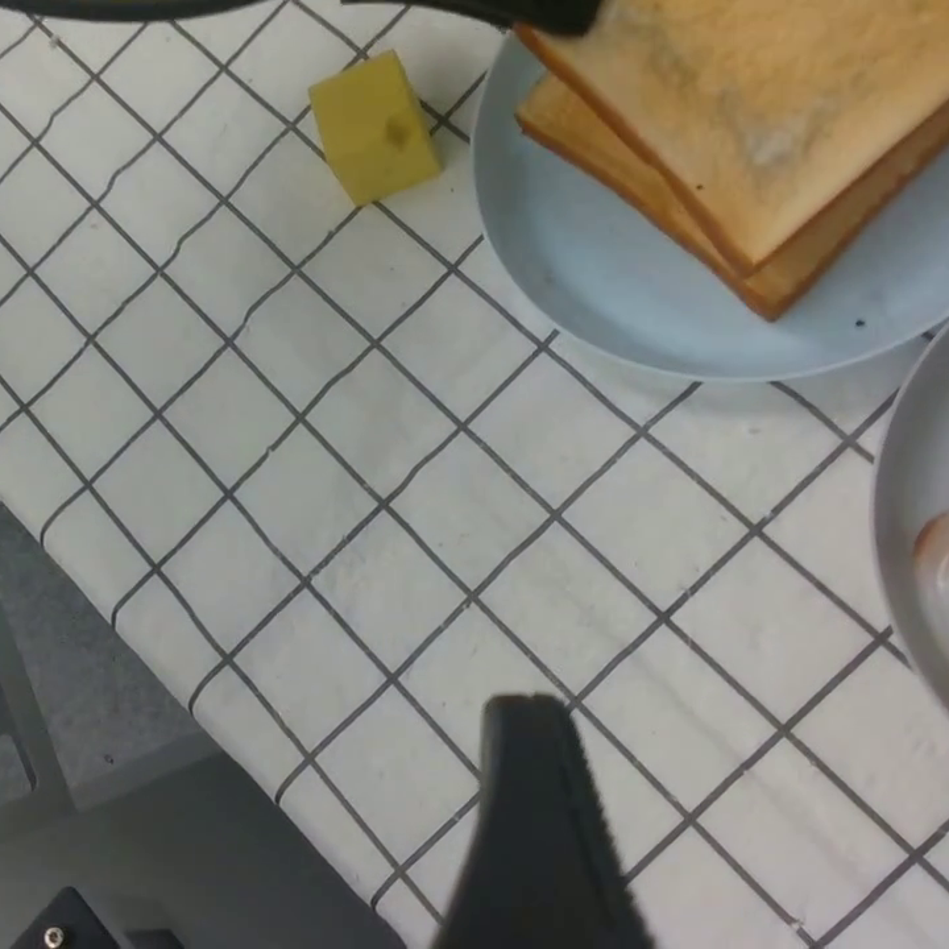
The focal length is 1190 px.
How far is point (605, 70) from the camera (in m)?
0.39
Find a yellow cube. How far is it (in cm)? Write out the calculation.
Location: (369, 116)
Edge pixels: (346, 70), (397, 190)
Size in the image = √((397 − 346)² + (190 − 70)²) = 130 px
Actual size ≈ 4.7 cm
Depth = focal length × actual size / size in the image = 1190 × 4.7 / 130 = 43.0 cm
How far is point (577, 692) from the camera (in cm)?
38.5
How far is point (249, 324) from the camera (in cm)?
46.6
